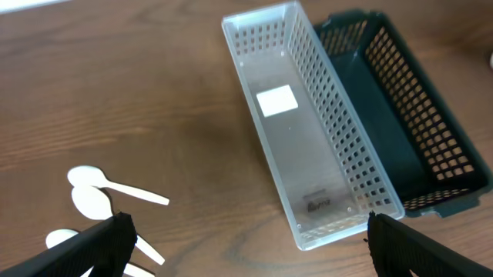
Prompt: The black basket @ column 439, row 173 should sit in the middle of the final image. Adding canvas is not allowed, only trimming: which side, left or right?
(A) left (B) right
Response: (A) left

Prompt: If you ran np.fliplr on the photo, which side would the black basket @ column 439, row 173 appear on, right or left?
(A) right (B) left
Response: (B) left

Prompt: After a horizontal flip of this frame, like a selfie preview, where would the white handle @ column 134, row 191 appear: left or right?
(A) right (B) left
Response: (A) right

